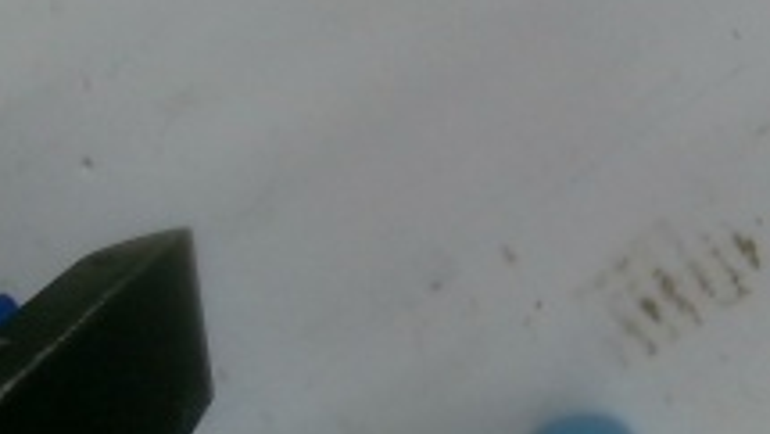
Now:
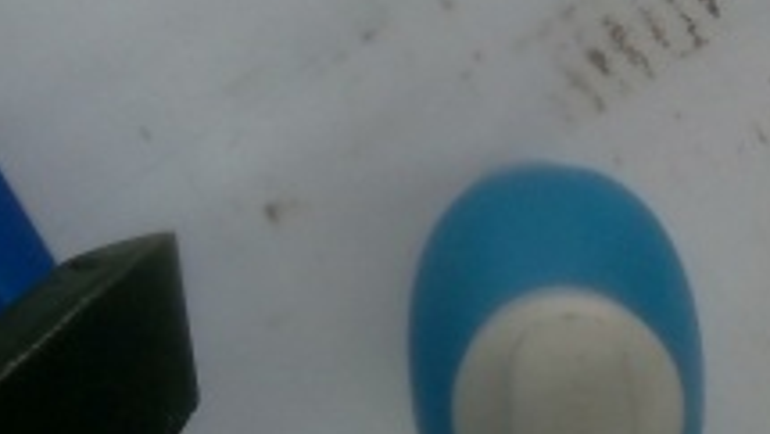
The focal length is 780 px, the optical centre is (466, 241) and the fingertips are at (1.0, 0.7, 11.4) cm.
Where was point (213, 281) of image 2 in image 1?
out of view
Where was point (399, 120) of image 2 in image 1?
[465, 362]
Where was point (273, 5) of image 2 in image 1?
[346, 257]
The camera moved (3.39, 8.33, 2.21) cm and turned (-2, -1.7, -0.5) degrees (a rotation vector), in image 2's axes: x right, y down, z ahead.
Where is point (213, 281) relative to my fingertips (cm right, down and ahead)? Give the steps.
In image 1: out of view, so can't triangulate
Depth by eye: about 30.1 cm
Right of the camera = (x - centre x) * depth / focal length = (213 - 466) * 30.1 / 780 = -9.8 cm
Down from the camera = (y - centre y) * depth / focal length = (281 - 241) * 30.1 / 780 = 1.5 cm
From the fingertips = (right, down, depth) - fingertips = (-9.8, 1.5, 30.1) - (1.0, 0.7, 11.4) = (-10.8, 0.8, 18.7) cm
Between the fingers? no
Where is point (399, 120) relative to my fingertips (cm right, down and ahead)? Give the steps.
In image 1: (465, 362)
Lens distortion: small
Without the rotation = (465, 362) rotated by (2, 1.7, 0.5) degrees = (487, 334)
Disparity in y = 334 - 120 = 214 px
Pixels from centre = 334 - 241 = 93 px
Depth = (focal length * move down - pixels from centre * move ahead) / disparity = (780 * 8.33 - 93 * 2.21) / 214 = (6497.4 - 205.53) / 214 = 6291.87 / 214 = 29.4 cm
Right of the camera = (x - centre x) * depth / focal length = (399 - 466) * 29.4 / 780 = -2.5 cm
Down from the camera = (y - centre y) * depth / focal length = (120 - 241) * 29.4 / 780 = -4.6 cm
From the fingertips = (right, down, depth) - fingertips = (-2.5, -4.6, 29.4) - (1.0, 0.7, 11.4) = (-3.5, -5.3, 18.0) cm
Between the fingers? no
